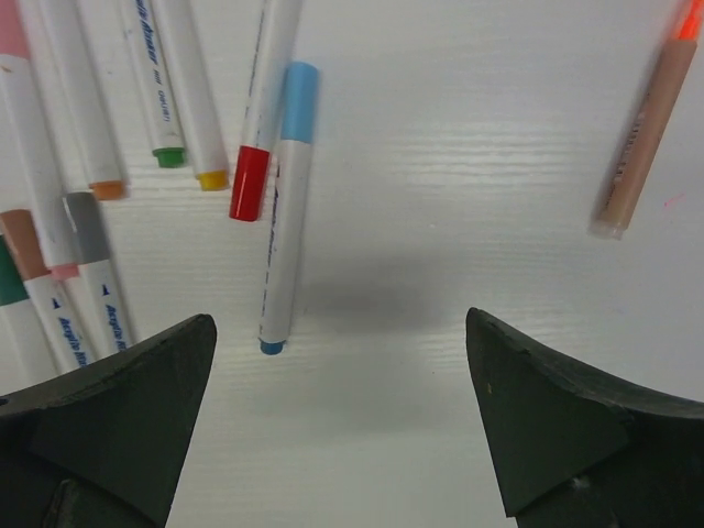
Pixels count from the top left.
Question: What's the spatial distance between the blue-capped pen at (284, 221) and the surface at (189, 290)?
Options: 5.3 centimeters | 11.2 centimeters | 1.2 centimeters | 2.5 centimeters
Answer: 5.3 centimeters

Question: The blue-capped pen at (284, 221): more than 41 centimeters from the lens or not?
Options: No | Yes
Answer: No

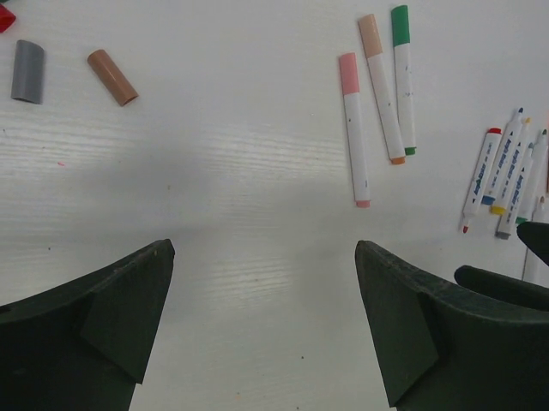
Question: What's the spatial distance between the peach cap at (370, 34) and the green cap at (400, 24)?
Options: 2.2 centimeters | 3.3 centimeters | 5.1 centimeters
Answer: 3.3 centimeters

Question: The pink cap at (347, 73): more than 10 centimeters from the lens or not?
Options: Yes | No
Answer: Yes

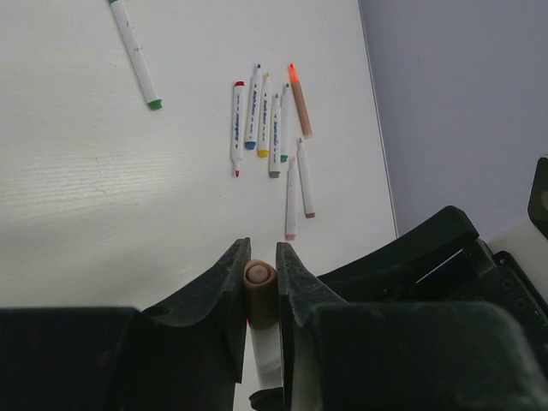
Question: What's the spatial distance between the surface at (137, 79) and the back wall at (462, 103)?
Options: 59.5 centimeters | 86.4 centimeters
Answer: 59.5 centimeters

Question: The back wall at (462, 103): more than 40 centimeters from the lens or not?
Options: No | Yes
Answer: Yes

